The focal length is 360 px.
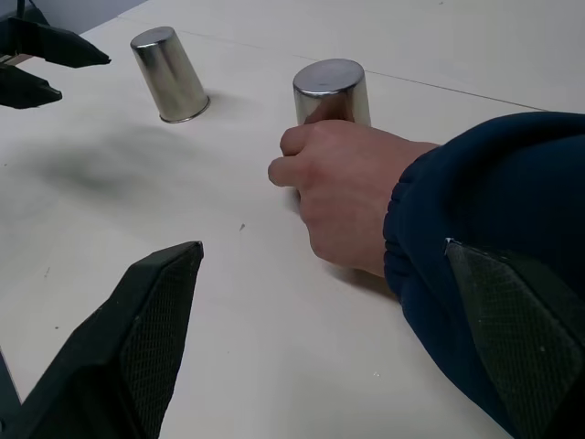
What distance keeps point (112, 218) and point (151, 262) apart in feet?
0.817

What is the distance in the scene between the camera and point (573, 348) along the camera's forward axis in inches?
2.28

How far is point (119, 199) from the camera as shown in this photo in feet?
1.032

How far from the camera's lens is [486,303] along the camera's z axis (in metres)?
0.082

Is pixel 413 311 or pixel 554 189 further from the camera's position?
pixel 413 311

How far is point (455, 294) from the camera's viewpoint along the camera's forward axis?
10.7 centimetres

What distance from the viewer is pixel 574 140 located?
0.108 m

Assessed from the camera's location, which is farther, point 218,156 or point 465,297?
point 218,156

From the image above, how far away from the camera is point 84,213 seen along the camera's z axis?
312 millimetres

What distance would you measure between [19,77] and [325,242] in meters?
0.264

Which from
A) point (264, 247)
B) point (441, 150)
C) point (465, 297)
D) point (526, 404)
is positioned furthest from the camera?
point (264, 247)

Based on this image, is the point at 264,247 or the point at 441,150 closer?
the point at 441,150

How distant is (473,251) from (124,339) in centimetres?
8.0

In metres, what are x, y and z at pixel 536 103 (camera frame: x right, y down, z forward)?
(0.198, -0.092, 0.284)

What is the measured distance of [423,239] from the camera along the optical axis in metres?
0.119

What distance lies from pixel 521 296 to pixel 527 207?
0.155 feet

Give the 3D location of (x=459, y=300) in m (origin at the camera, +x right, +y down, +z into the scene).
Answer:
(0.051, 0.024, 0.106)

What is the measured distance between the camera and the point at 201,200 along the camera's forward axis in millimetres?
291

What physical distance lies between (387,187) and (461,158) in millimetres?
49

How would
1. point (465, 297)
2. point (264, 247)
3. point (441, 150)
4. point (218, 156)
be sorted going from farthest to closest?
point (218, 156), point (264, 247), point (441, 150), point (465, 297)

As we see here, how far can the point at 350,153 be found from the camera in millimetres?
189

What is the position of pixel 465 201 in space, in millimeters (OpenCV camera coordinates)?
(59, -6, 120)

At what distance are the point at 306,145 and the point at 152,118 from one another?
9.93 inches
